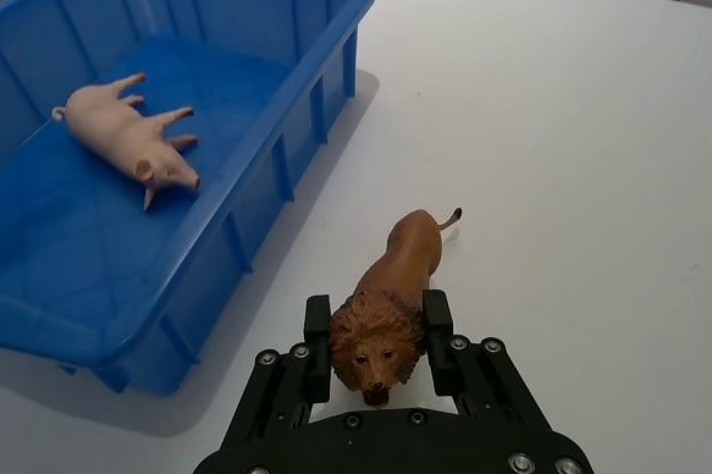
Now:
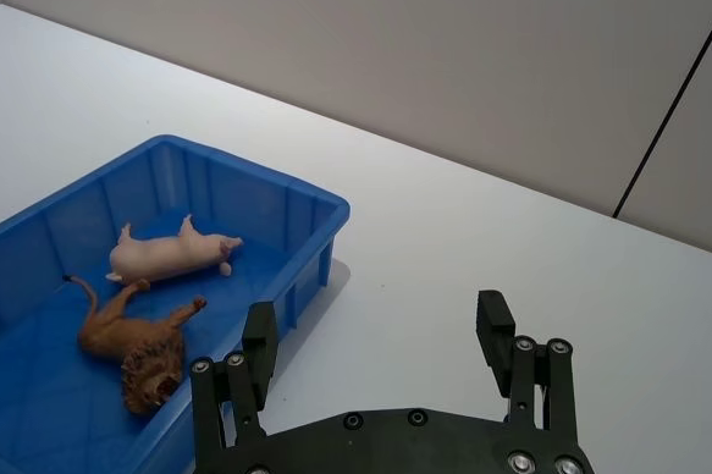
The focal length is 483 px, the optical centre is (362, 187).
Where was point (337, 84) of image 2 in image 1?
out of view
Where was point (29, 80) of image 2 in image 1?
out of view
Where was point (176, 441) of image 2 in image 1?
[205, 262]
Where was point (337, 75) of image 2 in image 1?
out of view
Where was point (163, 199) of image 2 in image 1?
[139, 21]
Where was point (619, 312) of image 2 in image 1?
[697, 96]
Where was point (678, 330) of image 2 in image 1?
out of view
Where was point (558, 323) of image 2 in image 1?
[628, 113]
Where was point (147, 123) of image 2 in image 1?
out of view
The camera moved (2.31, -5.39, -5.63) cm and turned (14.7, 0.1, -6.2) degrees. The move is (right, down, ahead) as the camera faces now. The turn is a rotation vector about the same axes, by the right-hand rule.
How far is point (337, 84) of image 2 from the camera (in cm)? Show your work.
Match in image 1: out of view, so can't triangulate
Estimated depth ≈ 58.2 cm
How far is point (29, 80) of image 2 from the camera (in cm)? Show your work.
Match in image 1: out of view, so can't triangulate
Estimated depth ≈ 59.4 cm
